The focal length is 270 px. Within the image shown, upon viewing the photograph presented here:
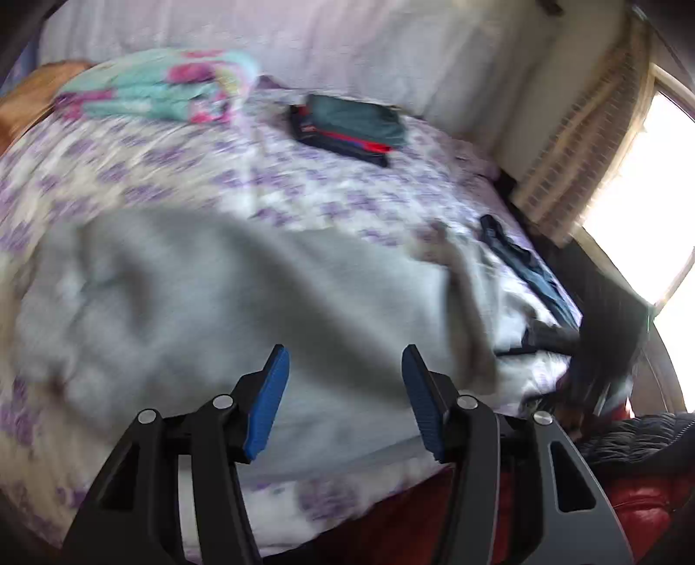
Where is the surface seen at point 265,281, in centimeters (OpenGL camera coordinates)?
(-5.2, 0.2, -16.8)

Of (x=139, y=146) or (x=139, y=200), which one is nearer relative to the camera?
(x=139, y=200)

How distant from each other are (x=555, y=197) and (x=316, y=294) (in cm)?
100.6

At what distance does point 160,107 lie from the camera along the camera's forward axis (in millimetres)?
316

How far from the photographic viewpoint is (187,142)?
30.5 cm

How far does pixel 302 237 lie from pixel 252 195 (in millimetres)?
142

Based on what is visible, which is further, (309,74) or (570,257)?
(570,257)

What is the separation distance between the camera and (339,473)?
0.480 ft

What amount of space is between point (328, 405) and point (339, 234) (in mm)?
141

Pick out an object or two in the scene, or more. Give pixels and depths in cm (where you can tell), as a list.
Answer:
- grey pants [226, 296]: 15.1 cm
- flowered bed sheet [183, 174]: 25.4 cm
- window [643, 183]

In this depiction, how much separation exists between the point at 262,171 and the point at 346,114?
1.065 feet

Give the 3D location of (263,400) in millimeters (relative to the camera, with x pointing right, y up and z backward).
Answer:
(-26, -37, -78)

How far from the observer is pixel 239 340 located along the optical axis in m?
0.145

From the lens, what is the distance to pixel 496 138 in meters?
0.955

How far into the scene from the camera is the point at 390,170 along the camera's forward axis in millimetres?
618

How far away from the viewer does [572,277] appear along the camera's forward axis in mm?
767

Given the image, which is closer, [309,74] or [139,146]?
[139,146]

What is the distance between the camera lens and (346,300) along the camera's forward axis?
19.5 centimetres
